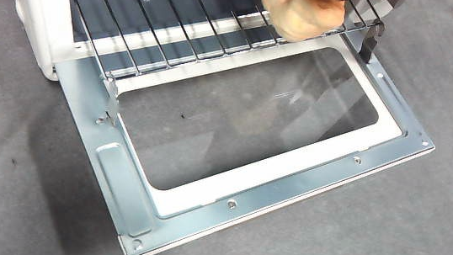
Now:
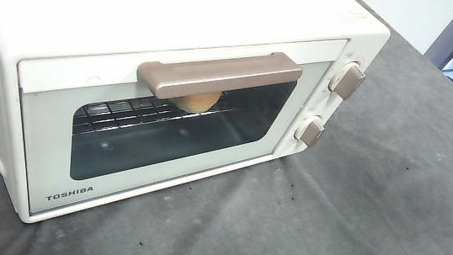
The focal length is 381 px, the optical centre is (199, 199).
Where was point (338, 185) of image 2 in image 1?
[424, 61]
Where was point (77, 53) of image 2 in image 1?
out of view
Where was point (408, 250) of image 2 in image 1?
out of view
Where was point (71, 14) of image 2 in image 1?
out of view
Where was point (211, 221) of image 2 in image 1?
[265, 96]
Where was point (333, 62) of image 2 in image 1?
out of view
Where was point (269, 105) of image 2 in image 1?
out of view
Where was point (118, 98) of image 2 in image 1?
out of view
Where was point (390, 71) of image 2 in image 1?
out of view
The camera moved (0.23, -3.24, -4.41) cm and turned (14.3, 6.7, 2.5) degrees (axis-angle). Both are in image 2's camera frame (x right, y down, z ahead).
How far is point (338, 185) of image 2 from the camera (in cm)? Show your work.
Match in image 1: (424, 61)
Lens distortion: small
Without the rotation = (424, 61) rotated by (-14.3, -6.7, -2.5) degrees = (354, 159)
Parallax in y = 159 − 185 = -26 px
Pixels from centre = 159 − 199 = -40 px
Depth = (focal length × move down − pixels from centre × move ahead) / parallax = (381 × (-3.24) − (-40) × (-4.41)) / (-26) = (-1234.44 − 176.4) / (-26) = -1410.84 / (-26) = 54.3 cm
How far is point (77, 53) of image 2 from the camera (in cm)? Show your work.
Match in image 1: out of view, so can't triangulate
Depth by eye ≈ 22.9 cm
